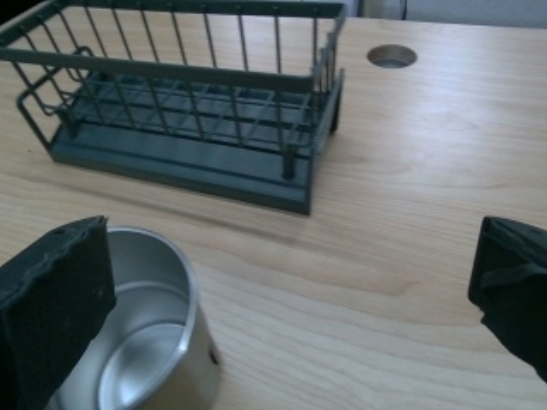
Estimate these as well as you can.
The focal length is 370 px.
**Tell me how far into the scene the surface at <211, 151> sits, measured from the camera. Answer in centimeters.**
Around 27.7 centimeters.

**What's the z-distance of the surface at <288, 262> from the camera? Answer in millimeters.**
The surface at <288, 262> sits about 235 millimeters away.

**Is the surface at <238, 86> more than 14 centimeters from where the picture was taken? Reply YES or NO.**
YES

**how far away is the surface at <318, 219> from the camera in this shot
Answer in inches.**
Roughly 10.1 inches.

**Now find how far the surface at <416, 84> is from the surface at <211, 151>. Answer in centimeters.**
roughly 20.8 centimeters

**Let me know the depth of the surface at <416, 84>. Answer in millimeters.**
The depth is 351 millimeters.

